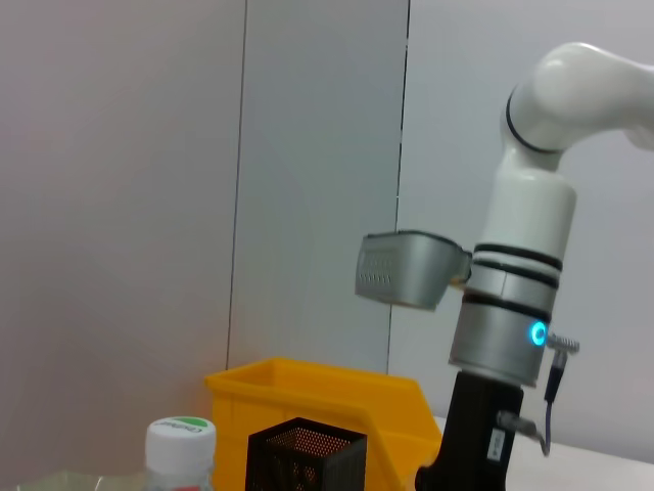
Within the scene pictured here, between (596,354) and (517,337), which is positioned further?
(596,354)

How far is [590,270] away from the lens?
0.92m

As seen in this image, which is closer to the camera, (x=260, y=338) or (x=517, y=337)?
(x=517, y=337)

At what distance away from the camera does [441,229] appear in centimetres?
101.9

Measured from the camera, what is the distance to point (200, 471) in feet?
0.94

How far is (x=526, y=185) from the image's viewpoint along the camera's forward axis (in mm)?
449

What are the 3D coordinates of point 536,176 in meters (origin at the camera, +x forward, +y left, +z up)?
(0.450, -0.155, 0.051)

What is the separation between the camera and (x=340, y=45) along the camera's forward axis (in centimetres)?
87.2

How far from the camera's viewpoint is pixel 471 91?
99.5 cm

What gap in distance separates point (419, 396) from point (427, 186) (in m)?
0.45

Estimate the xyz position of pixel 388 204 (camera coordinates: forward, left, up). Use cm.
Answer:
(102.9, -11.4, 7.3)

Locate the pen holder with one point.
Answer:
(308, 454)

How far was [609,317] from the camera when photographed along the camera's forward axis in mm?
904

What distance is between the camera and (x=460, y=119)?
1.00m

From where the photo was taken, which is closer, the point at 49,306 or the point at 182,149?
the point at 49,306

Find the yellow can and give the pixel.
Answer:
(327, 393)

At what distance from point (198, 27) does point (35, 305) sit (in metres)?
0.32

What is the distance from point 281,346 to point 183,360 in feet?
0.57

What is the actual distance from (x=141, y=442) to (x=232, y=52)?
0.42 m
